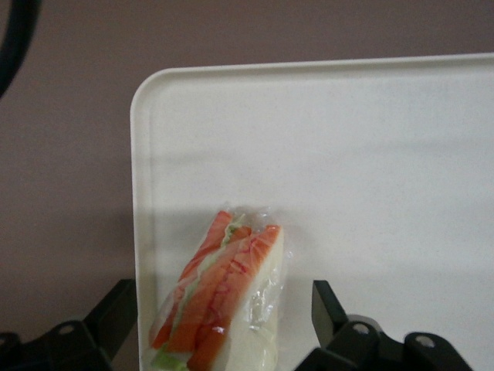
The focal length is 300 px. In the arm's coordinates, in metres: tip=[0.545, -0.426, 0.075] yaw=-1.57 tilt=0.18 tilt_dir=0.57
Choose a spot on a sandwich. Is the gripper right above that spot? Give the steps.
Sandwich: at (225, 297)
Spot straight below the gripper: (226, 285)
Error right in the picture ≈ 0.000 m
Error up in the picture ≈ -0.005 m
Picture right, in the arm's axes = (cos(yaw), sin(yaw)) = (cos(-1.57), sin(-1.57)) = (0.001, -1.000)
Picture up, in the arm's axes = (-sin(yaw), cos(yaw)) = (1.000, 0.001)
Move = error right × picture right + error up × picture up = 0.000 × (0.001, -1.000) + (-0.005) × (1.000, 0.001) = (-0.005, 0.000) m
New position = tip + move = (0.545, -0.426) + (-0.005, 0.000) = (0.540, -0.426) m
Length of the move = √((-0.005)² + 0.000²) = 0.005 m
Lined up (within 0.02 m)? 0.005 < 0.02, so yes
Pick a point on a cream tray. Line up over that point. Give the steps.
Cream tray: at (370, 154)
Spot straight below the gripper: (226, 285)
Error right in the picture ≈ 0.097 m
Error up in the picture ≈ 0.076 m
Picture right, in the arm's axes = (cos(yaw), sin(yaw)) = (cos(-1.57), sin(-1.57)) = (0.001, -1.000)
Picture up, in the arm's axes = (-sin(yaw), cos(yaw)) = (1.000, 0.001)
Move = error right × picture right + error up × picture up = 0.097 × (0.001, -1.000) + 0.076 × (1.000, 0.001) = (0.076, -0.097) m
New position = tip + move = (0.545, -0.426) + (0.076, -0.097) = (0.621, -0.523) m
Length of the move = √(0.076² + (-0.097)²) = 0.123 m
Lined up before the move (within 0.02 m)? 0.123 ≥ 0.02, so no
